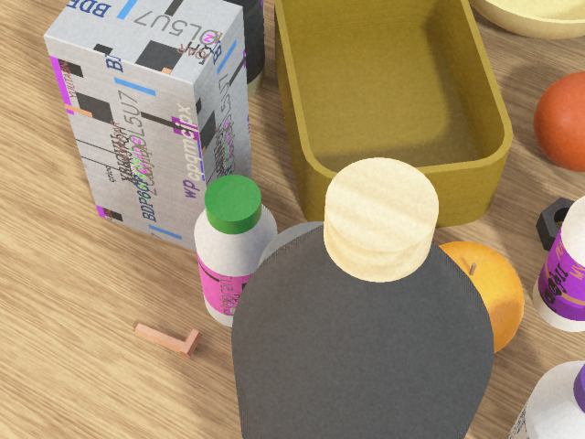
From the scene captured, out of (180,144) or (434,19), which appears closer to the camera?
(180,144)

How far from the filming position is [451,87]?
67.3 centimetres

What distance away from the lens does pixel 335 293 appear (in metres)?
0.262

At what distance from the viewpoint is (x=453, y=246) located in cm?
53.4

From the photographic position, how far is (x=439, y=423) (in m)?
0.287

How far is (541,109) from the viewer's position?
0.607 meters

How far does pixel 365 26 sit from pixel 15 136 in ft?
0.881

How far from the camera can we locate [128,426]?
536 mm

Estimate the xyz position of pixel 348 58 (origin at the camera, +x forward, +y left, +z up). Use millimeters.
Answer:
(687, -42, 119)

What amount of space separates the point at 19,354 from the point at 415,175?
379 millimetres

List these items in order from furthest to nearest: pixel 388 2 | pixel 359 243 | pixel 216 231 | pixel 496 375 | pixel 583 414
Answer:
pixel 388 2, pixel 496 375, pixel 216 231, pixel 583 414, pixel 359 243

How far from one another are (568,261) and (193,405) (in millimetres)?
230

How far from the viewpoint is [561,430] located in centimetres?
43.0

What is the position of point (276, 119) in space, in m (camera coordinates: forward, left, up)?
(0.660, 0.011, 0.071)

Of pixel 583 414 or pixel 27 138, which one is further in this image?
pixel 27 138

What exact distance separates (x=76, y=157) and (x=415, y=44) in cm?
26.3

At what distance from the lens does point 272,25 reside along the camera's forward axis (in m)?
0.710
